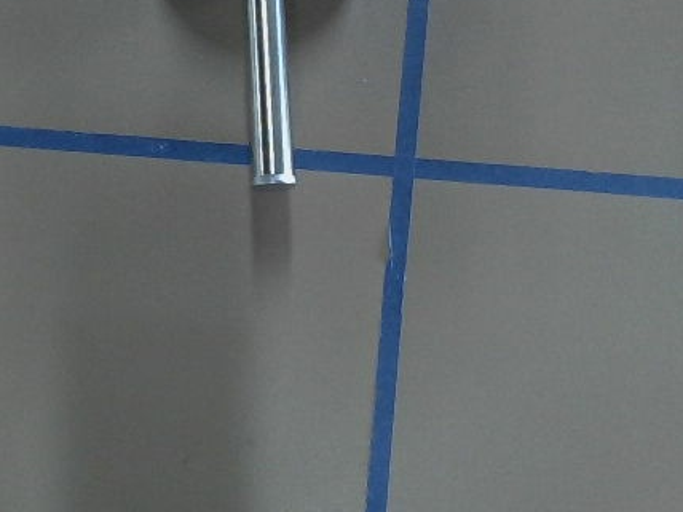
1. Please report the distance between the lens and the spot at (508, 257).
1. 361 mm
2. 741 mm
1
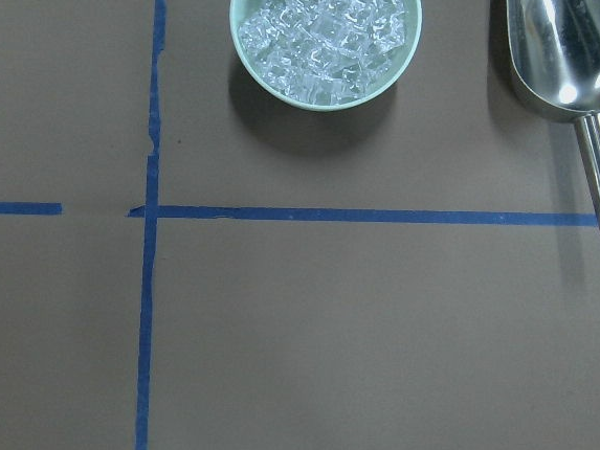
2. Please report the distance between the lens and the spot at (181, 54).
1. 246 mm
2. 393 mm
2
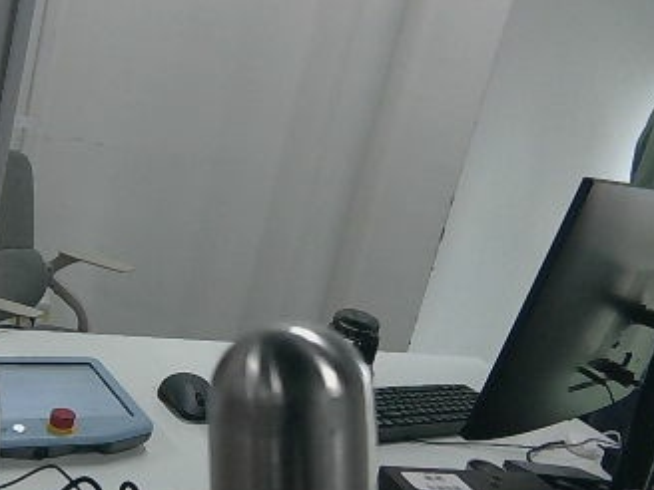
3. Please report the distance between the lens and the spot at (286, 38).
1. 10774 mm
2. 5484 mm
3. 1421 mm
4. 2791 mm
4
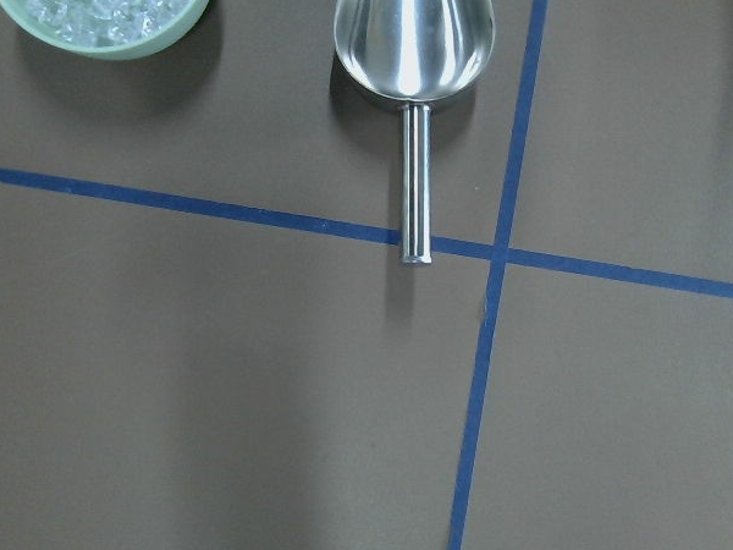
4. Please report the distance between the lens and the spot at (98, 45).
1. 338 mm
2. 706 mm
1
